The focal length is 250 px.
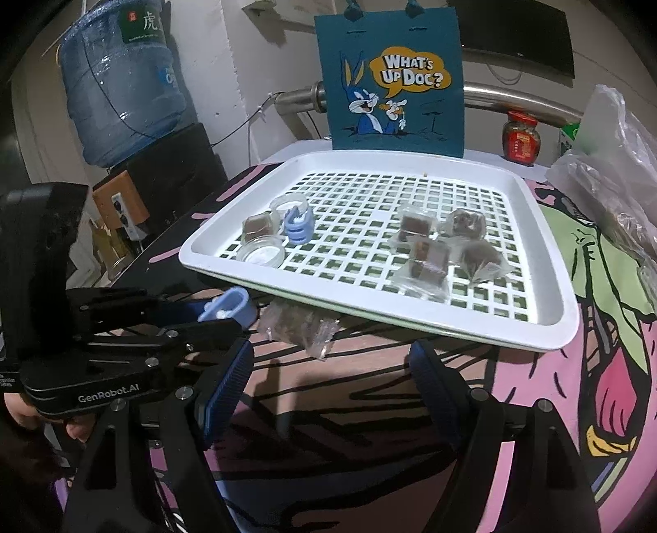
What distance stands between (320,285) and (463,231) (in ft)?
0.38

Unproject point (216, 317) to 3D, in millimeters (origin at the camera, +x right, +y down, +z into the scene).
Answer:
(-80, 30, 164)

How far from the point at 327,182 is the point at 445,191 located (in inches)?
5.89

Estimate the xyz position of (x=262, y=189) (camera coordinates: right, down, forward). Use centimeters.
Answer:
(-8.3, -10.4, 28.8)

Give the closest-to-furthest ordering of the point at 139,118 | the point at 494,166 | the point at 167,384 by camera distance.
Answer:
the point at 167,384, the point at 494,166, the point at 139,118

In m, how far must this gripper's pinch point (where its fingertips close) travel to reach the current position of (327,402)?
0.04

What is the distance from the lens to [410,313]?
0.12 m

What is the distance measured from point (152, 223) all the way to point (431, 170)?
0.48 m

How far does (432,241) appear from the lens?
160mm

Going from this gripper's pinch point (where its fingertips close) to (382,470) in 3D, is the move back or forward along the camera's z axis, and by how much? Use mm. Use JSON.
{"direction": "back", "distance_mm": 33}

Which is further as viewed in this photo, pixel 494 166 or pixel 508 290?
pixel 494 166

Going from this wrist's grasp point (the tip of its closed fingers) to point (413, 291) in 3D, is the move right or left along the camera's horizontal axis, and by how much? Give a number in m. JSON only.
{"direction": "right", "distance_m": 0.053}

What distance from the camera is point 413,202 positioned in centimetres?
24.8

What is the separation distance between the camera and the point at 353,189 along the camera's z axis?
0.29 m

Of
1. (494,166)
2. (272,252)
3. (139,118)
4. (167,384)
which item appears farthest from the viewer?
(139,118)

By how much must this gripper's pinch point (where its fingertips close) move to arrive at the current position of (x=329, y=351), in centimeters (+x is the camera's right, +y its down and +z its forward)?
(-0.2, 1.1, 2.2)

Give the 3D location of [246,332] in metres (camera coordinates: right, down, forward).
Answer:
(-0.061, 0.042, 0.174)

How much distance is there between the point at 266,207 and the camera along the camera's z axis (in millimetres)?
287

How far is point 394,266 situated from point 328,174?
0.693 ft

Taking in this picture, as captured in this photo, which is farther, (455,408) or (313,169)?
(313,169)

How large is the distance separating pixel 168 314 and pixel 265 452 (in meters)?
0.11

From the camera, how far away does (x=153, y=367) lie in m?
0.09

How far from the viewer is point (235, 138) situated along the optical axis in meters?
0.49

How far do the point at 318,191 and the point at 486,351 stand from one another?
9.80 inches

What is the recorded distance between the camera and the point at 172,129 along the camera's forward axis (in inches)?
15.69

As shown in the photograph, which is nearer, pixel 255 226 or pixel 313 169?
pixel 255 226

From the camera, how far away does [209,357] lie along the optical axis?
0.16 m
